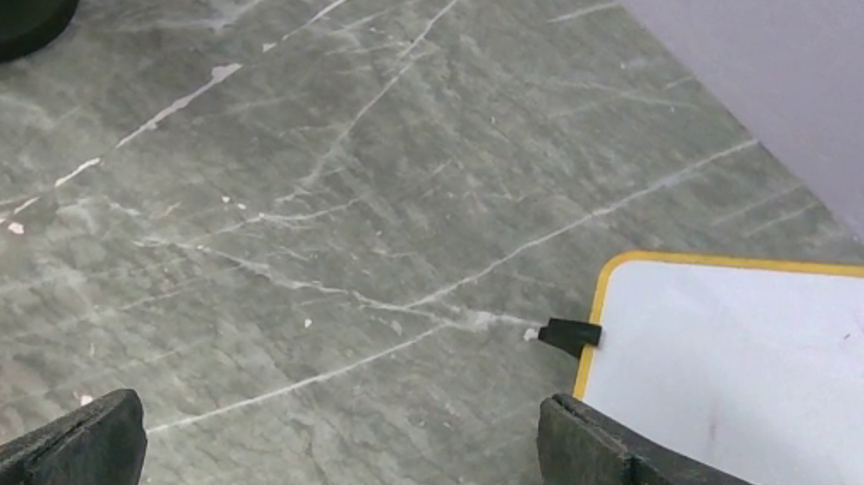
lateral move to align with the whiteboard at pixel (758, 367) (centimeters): right by 21.4
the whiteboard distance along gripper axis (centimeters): 12.9
